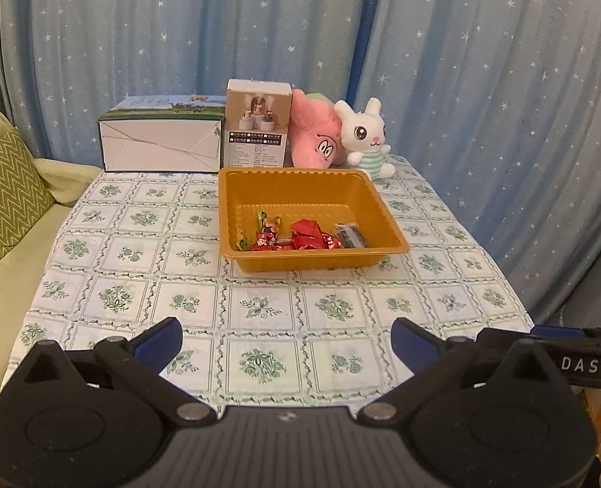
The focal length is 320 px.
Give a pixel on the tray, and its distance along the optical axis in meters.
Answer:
[385, 212], 0.513 meters

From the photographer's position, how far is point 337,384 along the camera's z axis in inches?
13.51

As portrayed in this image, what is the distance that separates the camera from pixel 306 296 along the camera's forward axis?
0.44 metres

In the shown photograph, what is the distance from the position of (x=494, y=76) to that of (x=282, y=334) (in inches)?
36.67

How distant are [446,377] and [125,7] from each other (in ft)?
3.73

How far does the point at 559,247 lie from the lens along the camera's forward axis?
950 millimetres

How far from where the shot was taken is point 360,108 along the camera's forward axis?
0.80 metres

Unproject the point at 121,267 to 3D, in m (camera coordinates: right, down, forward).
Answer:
(-0.265, 0.034, 0.418)

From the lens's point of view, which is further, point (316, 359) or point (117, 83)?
point (117, 83)

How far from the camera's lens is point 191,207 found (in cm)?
54.9

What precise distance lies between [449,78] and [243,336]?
88.4 centimetres

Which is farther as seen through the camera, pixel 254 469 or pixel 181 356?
pixel 181 356

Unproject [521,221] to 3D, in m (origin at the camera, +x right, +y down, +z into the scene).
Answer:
(0.879, -0.088, 1.037)

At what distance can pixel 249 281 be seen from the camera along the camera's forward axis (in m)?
0.44

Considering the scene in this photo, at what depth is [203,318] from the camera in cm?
38.4

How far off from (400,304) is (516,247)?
999 mm

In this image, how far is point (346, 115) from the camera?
2.096 feet

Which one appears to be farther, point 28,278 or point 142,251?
point 28,278
